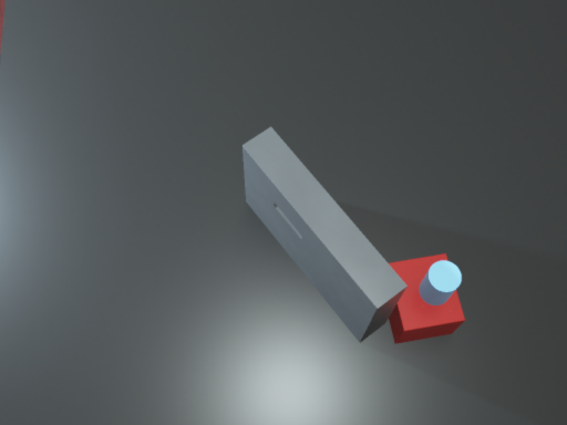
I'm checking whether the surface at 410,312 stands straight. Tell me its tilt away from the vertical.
about 90°
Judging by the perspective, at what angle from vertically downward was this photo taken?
about 23°
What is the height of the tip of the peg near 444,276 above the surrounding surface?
about 46 mm
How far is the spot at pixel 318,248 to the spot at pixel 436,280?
about 115 mm
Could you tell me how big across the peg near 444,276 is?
about 31 mm
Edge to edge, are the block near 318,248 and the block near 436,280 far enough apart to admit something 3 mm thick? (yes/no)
yes
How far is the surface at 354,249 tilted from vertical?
about 90°
